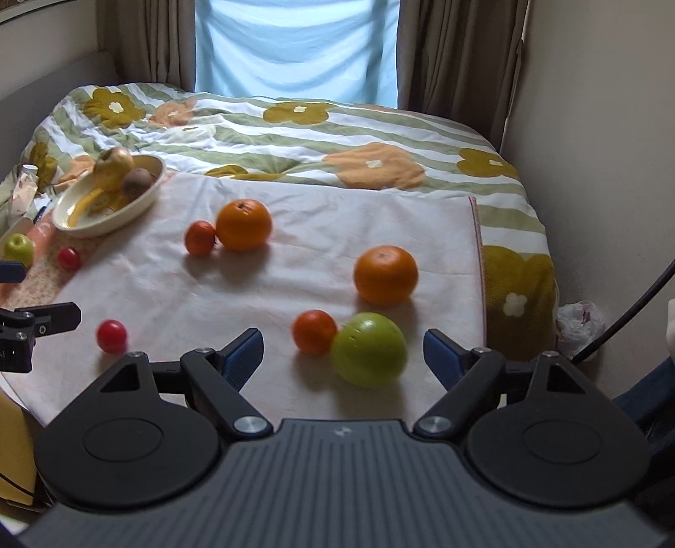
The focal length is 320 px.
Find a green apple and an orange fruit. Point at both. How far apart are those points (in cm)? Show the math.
Green apple: pixel (369, 354), depth ≈ 20.5 cm
Orange fruit: pixel (385, 272), depth ≈ 26.5 cm
Difference across the image ≈ 5.6 cm
Depth difference = 26.5 − 20.5 = 6.0 cm
Straight-line distance = √(difference across the image² + depth difference²) = √(5.6² + 6.0²) = 8.2 cm
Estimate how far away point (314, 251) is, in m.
0.333
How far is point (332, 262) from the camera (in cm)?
32.4
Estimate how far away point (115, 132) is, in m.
0.972
